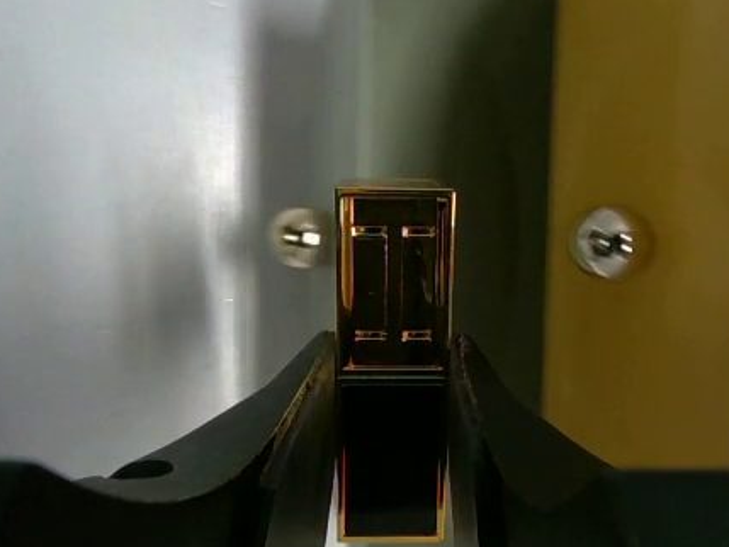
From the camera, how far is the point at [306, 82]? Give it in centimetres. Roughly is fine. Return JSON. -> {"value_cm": 29}
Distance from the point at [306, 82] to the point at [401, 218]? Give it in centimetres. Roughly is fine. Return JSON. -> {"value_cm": 18}
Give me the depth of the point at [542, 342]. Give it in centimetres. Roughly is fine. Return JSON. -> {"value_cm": 23}
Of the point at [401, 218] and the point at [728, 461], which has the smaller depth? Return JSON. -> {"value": "point at [401, 218]"}
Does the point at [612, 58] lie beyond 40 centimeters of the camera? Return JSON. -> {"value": false}
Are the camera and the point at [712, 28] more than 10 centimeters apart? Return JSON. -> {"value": true}
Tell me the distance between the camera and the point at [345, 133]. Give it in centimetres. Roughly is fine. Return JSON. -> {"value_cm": 22}
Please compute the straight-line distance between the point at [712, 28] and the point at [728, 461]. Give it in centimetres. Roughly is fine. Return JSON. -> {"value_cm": 11}
